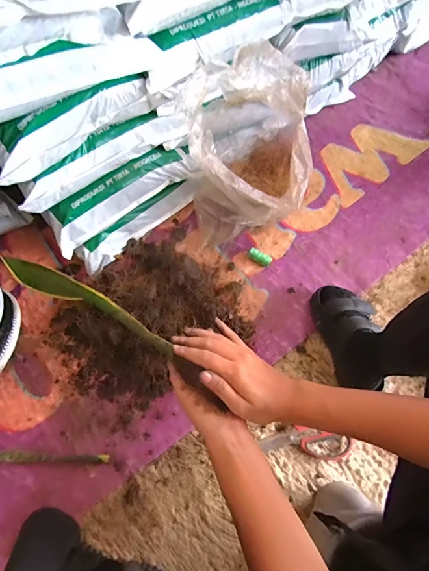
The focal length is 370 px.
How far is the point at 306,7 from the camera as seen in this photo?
73.5 cm

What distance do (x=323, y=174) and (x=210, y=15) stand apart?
1.470ft

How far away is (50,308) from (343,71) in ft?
3.015

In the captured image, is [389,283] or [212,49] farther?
[389,283]

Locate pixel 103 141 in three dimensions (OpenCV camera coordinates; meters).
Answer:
(-0.202, -0.263, 0.667)

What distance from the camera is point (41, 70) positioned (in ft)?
1.771

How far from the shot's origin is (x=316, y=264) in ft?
2.676

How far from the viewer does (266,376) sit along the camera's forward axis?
412 mm

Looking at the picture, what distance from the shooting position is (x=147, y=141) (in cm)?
71.0

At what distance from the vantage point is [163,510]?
2.026 feet

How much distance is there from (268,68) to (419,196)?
0.514 metres

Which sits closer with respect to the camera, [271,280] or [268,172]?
[268,172]

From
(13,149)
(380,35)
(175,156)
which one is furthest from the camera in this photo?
(380,35)

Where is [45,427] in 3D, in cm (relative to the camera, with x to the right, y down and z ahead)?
(-31.0, 26.1, 67.1)

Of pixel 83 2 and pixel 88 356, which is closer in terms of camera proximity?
pixel 83 2

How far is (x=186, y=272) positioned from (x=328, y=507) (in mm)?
493

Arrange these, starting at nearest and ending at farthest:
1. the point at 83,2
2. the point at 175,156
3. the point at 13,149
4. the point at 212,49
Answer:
the point at 83,2, the point at 13,149, the point at 212,49, the point at 175,156

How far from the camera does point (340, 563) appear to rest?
42.0 cm

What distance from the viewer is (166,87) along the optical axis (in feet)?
2.132

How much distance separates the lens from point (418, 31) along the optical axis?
104.9 cm

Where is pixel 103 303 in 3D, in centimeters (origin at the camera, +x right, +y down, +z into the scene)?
(-17.4, 2.9, 57.6)

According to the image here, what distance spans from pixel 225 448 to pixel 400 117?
3.288 feet

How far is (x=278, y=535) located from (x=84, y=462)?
0.426 m
